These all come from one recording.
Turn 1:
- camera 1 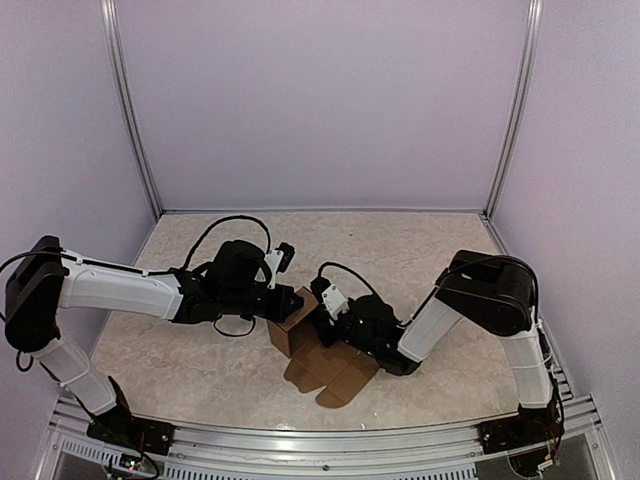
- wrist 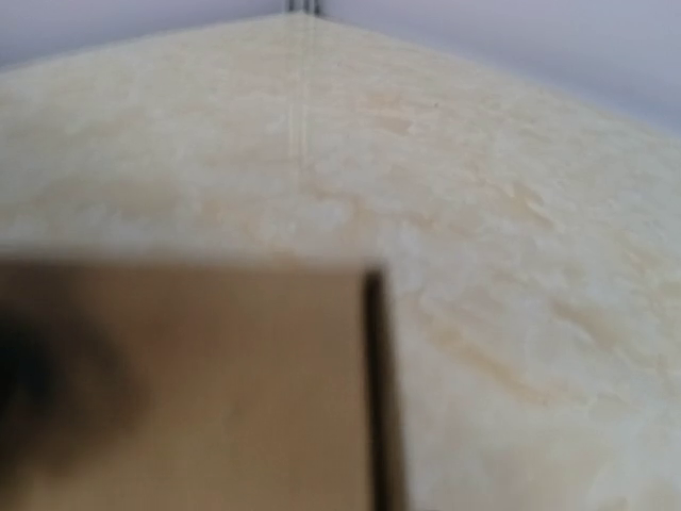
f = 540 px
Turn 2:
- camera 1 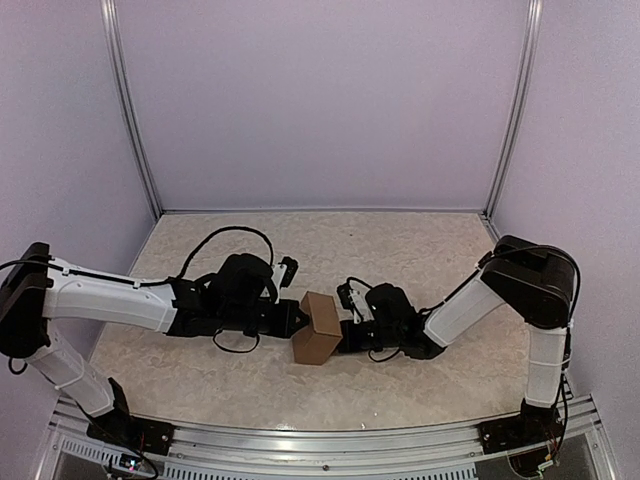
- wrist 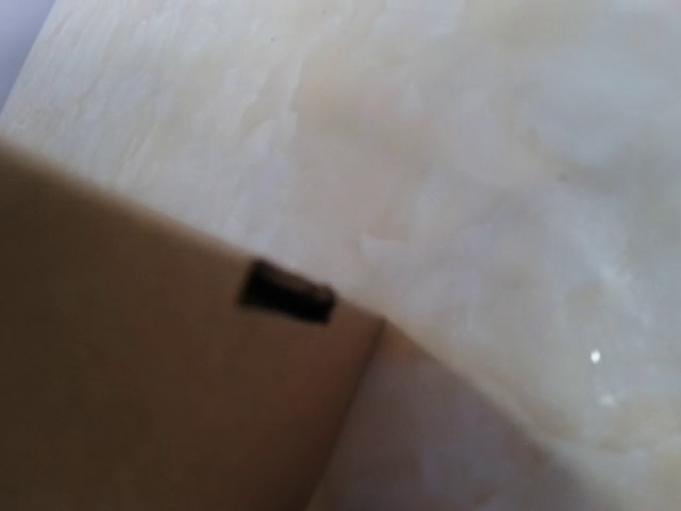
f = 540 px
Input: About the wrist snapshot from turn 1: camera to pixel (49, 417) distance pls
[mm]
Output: approx. 161 millimetres
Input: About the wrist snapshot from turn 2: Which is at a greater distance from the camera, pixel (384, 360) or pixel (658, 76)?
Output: pixel (384, 360)
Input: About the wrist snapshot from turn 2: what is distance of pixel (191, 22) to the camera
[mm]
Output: approx. 219 millimetres
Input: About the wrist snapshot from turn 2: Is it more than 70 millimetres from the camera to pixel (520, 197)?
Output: yes
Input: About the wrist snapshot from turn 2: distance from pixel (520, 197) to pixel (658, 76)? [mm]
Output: approx. 33 millimetres
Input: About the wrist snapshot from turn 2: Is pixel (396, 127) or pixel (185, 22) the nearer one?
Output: pixel (396, 127)
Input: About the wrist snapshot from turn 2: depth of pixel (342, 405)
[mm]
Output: approx. 105 millimetres
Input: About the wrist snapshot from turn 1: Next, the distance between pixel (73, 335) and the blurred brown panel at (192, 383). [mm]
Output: approx. 53 millimetres
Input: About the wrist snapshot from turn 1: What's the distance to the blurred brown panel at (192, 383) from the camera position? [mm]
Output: approx. 176 millimetres
